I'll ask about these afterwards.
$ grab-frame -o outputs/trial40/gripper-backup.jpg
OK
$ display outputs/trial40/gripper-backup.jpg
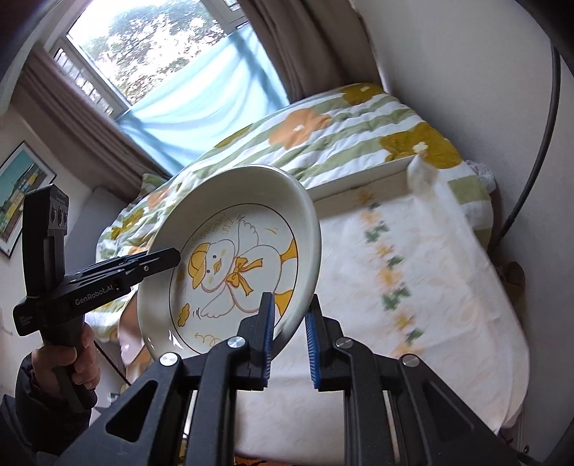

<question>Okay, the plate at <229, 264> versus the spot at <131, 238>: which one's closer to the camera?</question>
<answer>The plate at <229, 264>.</answer>
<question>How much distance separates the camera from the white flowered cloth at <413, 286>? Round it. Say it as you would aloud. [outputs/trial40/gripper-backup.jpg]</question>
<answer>Twenty-three centimetres.</answer>
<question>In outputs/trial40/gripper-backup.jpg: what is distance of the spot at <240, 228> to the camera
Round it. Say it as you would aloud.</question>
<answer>Eighteen centimetres.</answer>
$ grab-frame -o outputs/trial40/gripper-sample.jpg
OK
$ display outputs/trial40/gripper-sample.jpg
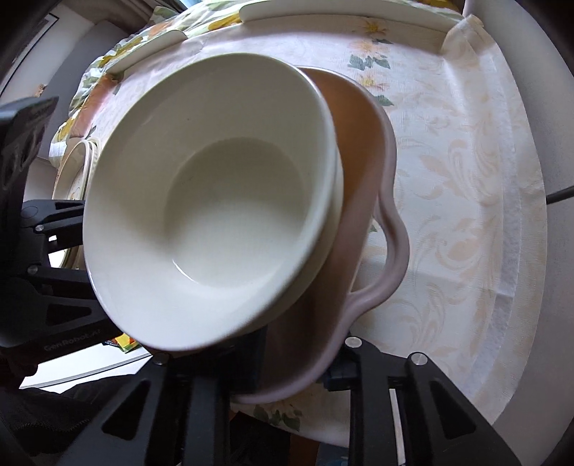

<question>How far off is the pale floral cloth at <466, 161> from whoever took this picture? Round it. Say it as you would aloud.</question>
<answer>Eleven centimetres.</answer>
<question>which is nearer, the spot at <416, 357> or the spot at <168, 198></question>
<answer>The spot at <416, 357>.</answer>
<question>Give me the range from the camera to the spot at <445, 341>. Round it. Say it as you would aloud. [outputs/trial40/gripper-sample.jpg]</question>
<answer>Ten centimetres.</answer>
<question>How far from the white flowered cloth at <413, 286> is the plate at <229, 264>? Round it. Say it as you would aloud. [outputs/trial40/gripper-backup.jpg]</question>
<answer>Twenty centimetres.</answer>
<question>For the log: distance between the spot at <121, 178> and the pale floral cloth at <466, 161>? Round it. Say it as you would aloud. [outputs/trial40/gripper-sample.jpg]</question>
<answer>Twenty-one centimetres.</answer>
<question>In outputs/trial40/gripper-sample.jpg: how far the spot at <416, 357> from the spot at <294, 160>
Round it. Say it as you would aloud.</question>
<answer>Ten centimetres.</answer>
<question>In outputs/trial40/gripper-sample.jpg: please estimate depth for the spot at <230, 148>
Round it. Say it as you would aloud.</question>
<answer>Eleven centimetres.</answer>
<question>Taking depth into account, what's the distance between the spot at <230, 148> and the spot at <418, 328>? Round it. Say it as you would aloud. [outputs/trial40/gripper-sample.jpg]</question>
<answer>Fifteen centimetres.</answer>
